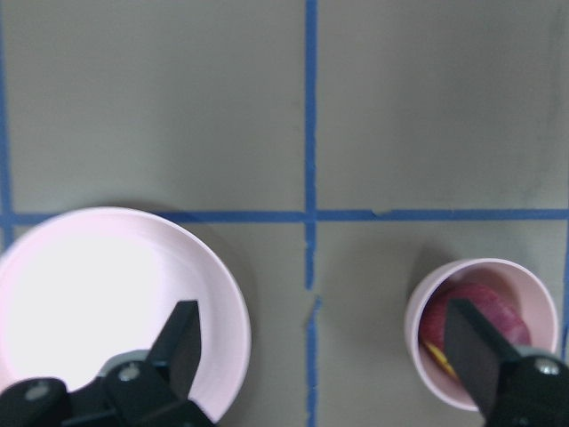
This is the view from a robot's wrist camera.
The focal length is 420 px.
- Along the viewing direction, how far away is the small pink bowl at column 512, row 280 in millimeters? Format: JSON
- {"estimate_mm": 344}
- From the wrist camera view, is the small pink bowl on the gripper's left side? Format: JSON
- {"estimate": false}
